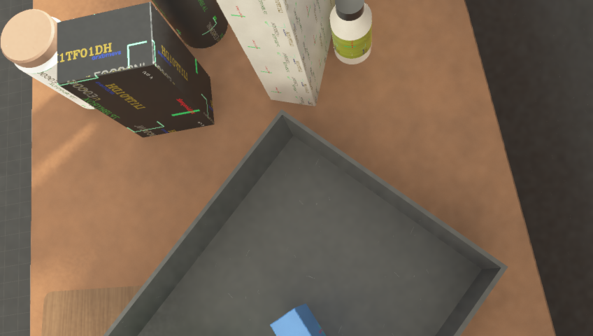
Query: What is the distance between the camera and the box at (134, 71)? Roughly is fine.
Result: roughly 41 cm
Query: What's the depth of the bottle at (351, 30) in this frame? Roughly is fine.
Result: roughly 48 cm
Query: Distance of point (508, 315) from the lens? Roughly is fine.
Result: roughly 46 cm
